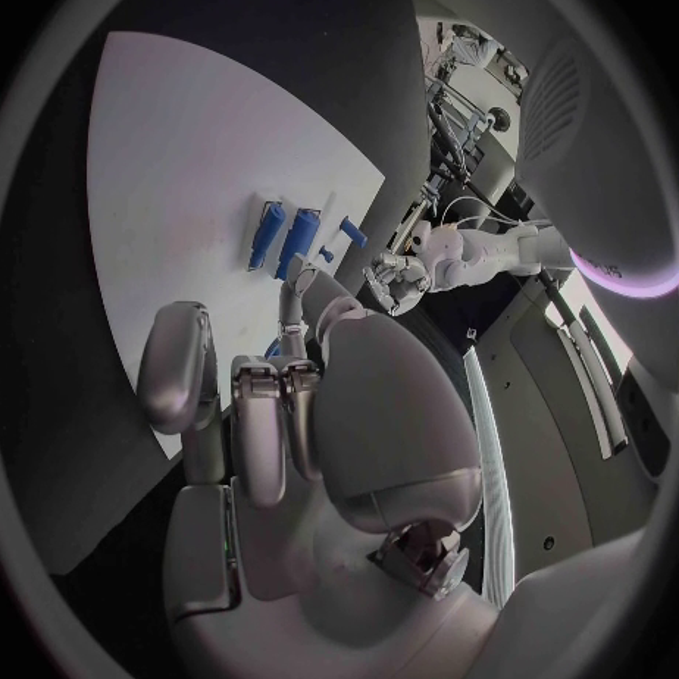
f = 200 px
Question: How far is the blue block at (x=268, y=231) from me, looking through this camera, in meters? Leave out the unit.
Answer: 0.138

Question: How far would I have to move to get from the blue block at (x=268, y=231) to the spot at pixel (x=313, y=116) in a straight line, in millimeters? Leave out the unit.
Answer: 85

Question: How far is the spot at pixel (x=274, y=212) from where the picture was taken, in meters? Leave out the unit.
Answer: 0.133

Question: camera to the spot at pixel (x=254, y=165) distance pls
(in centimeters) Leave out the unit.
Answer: 10.9

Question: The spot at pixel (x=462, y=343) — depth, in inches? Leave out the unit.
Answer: 96.6

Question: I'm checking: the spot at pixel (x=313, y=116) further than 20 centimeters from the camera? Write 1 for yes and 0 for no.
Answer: 0

